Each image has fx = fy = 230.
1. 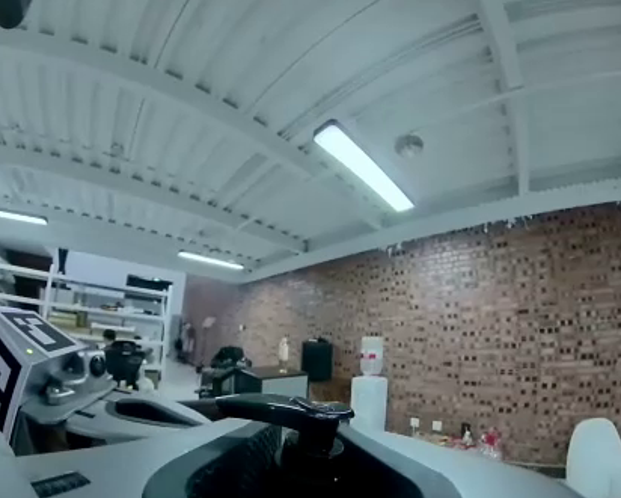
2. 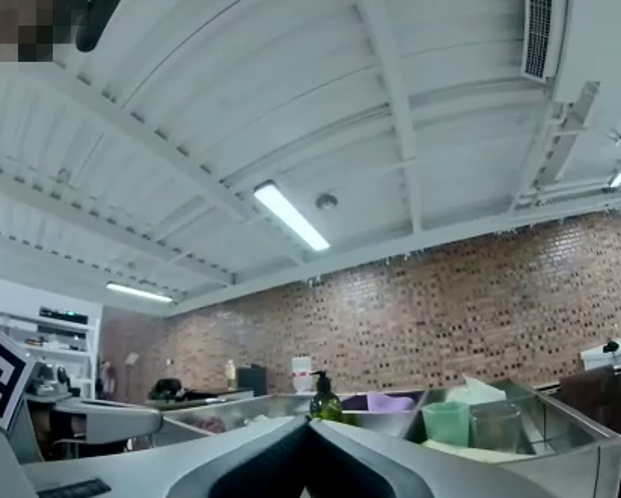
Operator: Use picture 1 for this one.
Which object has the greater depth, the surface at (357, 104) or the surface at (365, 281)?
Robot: surface at (365, 281)
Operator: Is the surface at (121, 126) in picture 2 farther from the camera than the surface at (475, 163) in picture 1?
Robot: No
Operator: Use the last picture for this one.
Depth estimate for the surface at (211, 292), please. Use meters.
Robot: 5.37
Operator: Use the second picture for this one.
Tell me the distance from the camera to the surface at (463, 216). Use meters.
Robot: 3.60
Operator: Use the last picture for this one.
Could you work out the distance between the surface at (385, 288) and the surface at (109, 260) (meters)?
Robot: 5.55
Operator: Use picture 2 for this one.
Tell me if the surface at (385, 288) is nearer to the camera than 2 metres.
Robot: No
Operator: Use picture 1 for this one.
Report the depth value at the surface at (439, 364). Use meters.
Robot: 2.52
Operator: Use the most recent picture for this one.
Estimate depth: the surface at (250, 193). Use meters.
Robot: 3.00
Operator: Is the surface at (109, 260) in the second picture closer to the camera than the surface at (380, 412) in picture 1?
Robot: No
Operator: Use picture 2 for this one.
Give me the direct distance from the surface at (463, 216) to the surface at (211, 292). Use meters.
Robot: 5.67
